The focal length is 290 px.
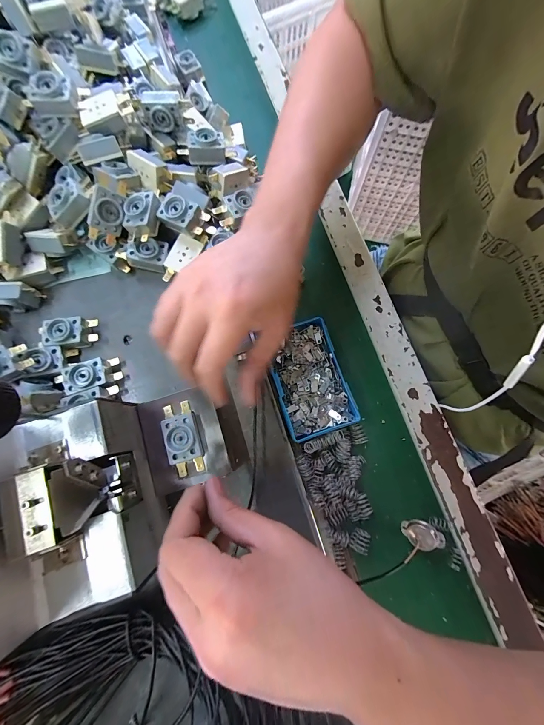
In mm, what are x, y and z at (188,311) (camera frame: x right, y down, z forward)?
(-54, -33, 187)

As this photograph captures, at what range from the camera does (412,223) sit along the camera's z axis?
102.1 centimetres

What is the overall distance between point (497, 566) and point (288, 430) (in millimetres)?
231

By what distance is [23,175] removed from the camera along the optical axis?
0.928 ft

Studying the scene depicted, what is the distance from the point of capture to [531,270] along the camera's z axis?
212 millimetres

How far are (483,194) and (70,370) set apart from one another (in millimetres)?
380

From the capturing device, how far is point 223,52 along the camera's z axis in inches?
17.06

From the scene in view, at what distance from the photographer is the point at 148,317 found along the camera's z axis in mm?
303

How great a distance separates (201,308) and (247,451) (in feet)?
0.478

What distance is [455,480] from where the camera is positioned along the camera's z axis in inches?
11.61

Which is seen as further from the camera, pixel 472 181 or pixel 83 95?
pixel 83 95

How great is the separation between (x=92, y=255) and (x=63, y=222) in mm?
39

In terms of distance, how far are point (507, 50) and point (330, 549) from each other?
38.7 centimetres

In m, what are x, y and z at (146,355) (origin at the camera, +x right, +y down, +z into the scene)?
(-0.127, -0.008, 0.295)

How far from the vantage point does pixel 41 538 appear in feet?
0.536

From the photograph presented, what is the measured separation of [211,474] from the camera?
24.6cm

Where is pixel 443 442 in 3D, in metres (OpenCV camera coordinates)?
(0.177, 0.082, 0.302)

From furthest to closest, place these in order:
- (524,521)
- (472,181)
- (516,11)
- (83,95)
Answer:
1. (524,521)
2. (83,95)
3. (472,181)
4. (516,11)

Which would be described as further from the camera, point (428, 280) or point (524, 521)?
point (524, 521)

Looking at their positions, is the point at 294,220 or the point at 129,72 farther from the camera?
the point at 129,72

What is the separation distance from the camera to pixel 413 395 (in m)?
0.312

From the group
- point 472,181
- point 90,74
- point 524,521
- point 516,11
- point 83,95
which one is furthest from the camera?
point 524,521

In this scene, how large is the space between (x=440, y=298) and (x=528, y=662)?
0.288 m
